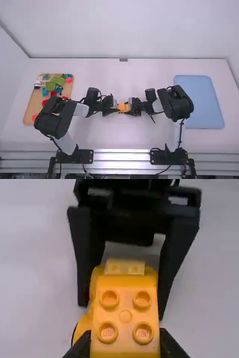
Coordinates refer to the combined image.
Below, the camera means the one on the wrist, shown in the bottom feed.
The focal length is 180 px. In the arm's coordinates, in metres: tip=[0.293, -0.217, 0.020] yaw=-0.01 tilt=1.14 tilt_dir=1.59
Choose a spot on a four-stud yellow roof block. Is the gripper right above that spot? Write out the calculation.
Four-stud yellow roof block: pixel (126, 316)
Going straight down, the gripper lands at: (125, 339)
Offset right in the picture ≈ 0.001 m
Offset up in the picture ≈ 0.008 m
Picture right, in the arm's axes = (cos(yaw), sin(yaw)) = (cos(-0.01), sin(-0.01)) = (1.000, -0.010)
Picture up, in the arm's axes = (-sin(yaw), cos(yaw)) = (0.010, 1.000)
Move = offset right * picture right + offset up * picture up = 0.001 * (1.000, -0.010) + 0.008 * (0.010, 1.000) = (0.001, 0.008) m
Target = tip + move = (0.293, -0.217) + (0.001, 0.008) = (0.294, -0.209) m
Length of the move = sqrt(0.001^2 + 0.008^2) = 0.008 m
Lined up (within 0.02 m)? 0.008 < 0.02, so yes
